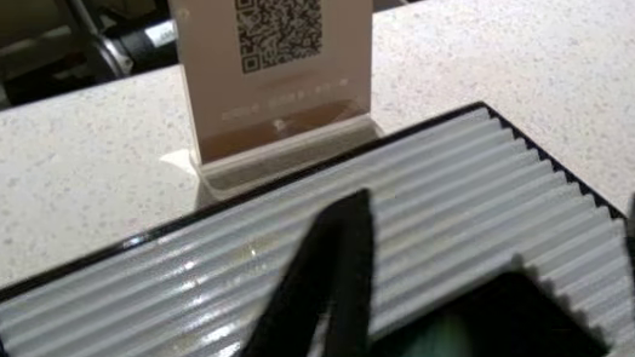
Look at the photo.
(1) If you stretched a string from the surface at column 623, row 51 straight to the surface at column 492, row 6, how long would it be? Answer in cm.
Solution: 9.8
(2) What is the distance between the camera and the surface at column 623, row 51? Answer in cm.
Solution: 51.4
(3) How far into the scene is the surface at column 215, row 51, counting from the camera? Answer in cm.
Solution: 38.5
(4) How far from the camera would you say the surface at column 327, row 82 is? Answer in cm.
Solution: 42.6
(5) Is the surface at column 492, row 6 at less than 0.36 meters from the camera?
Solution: no
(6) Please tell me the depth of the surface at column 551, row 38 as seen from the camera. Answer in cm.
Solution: 52.5
